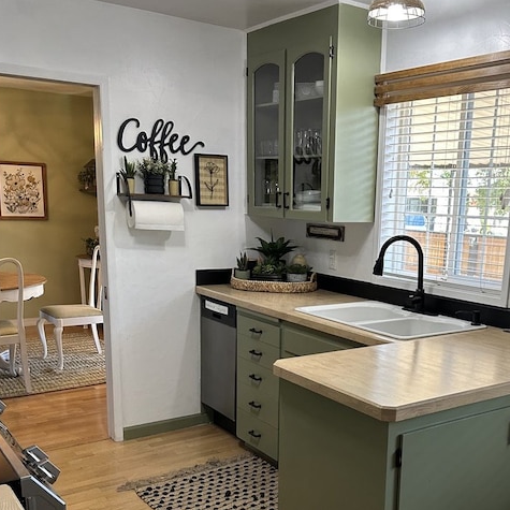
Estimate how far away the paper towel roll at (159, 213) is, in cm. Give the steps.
Edges: (128, 214), (184, 216)
Physical size ≈ 31.3 cm
Size in pixels = √((184 - 128)² + (216 - 214)²) = 56 px
Focal length ≈ 660 px
Depth = focal length · physical size / size in pixels = 660 · 31.3 / 56 = 368.9 cm
